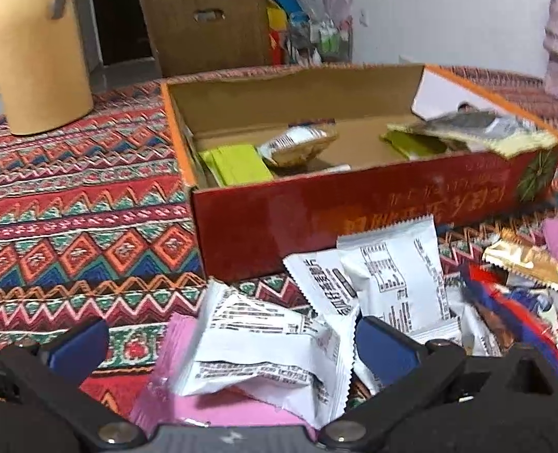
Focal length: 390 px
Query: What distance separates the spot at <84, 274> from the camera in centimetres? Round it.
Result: 24 centimetres
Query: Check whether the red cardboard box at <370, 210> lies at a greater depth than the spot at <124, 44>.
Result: no
